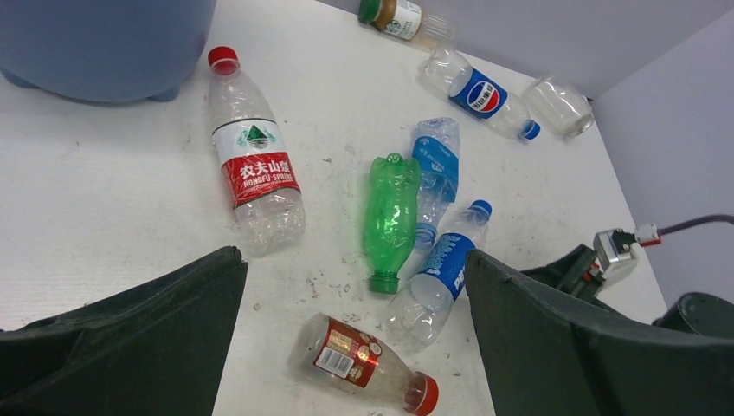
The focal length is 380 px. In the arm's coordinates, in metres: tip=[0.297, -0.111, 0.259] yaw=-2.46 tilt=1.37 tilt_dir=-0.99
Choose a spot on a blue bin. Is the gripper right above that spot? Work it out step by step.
Blue bin: at (103, 51)
Going straight down, the gripper lands at: (238, 334)
Offset right in the picture ≈ -0.156 m
Offset up in the picture ≈ 0.198 m
Picture right, in the arm's axes = (cos(yaw), sin(yaw)) = (cos(-2.46), sin(-2.46)) = (-0.777, -0.630)
Picture up, in the arm's axes = (-sin(yaw), cos(yaw)) = (0.630, -0.777)
Move = offset right × picture right + offset up × picture up = -0.156 × (-0.777, -0.630) + 0.198 × (0.630, -0.777) = (0.246, -0.056) m
New position = tip + move = (0.297, -0.111) + (0.246, -0.056) = (0.543, -0.167) m
Distance to move = √(0.246² + (-0.056)²) = 0.252 m
Lined up (within 0.02 m)? 0.252 ≥ 0.02, so no
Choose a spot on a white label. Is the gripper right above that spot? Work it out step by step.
White label: at (332, 361)
Going straight down, the gripper lands at: (238, 334)
Offset right in the picture ≈ 0.075 m
Offset up in the picture ≈ -0.023 m
Picture right, in the arm's axes = (cos(yaw), sin(yaw)) = (cos(-2.46), sin(-2.46)) = (-0.777, -0.630)
Picture up, in the arm's axes = (-sin(yaw), cos(yaw)) = (0.630, -0.777)
Move = offset right × picture right + offset up × picture up = 0.075 × (-0.777, -0.630) + (-0.023) × (0.630, -0.777) = (-0.073, -0.029) m
New position = tip + move = (0.297, -0.111) + (-0.073, -0.029) = (0.224, -0.140) m
Distance to move = √((-0.073)² + (-0.029)²) = 0.079 m
Lined up (within 0.02 m)? 0.079 ≥ 0.02, so no
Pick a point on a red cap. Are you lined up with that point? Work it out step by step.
Red cap: at (432, 393)
Going straight down, the gripper lands at: (238, 334)
Offset right in the picture ≈ 0.187 m
Offset up in the picture ≈ -0.047 m
Picture right, in the arm's axes = (cos(yaw), sin(yaw)) = (cos(-2.46), sin(-2.46)) = (-0.777, -0.630)
Picture up, in the arm's axes = (-sin(yaw), cos(yaw)) = (0.630, -0.777)
Move = offset right × picture right + offset up × picture up = 0.187 × (-0.777, -0.630) + (-0.047) × (0.630, -0.777) = (-0.175, -0.081) m
New position = tip + move = (0.297, -0.111) + (-0.175, -0.081) = (0.122, -0.192) m
Distance to move = √((-0.175)² + (-0.081)²) = 0.193 m
Lined up (within 0.02 m)? 0.193 ≥ 0.02, so no
